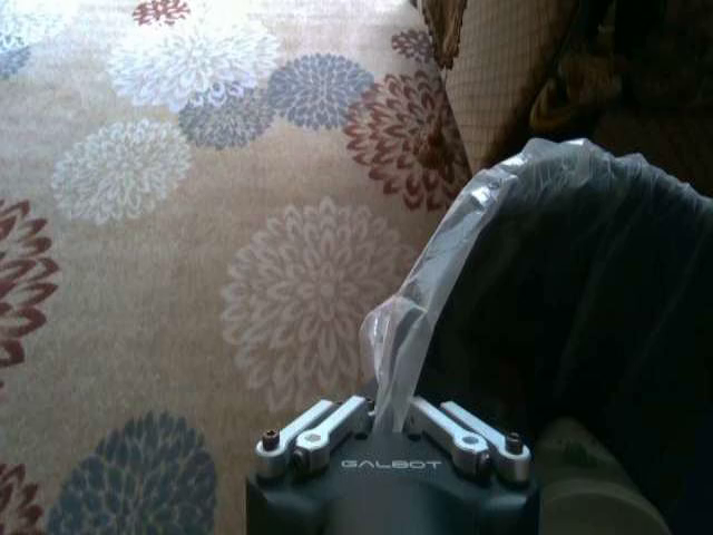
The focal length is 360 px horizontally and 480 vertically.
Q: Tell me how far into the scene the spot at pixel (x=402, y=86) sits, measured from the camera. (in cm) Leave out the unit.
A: 116.3
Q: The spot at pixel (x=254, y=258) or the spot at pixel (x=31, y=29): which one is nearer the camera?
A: spot at pixel (x=254, y=258)
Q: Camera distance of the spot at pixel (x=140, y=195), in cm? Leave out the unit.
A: 85.8
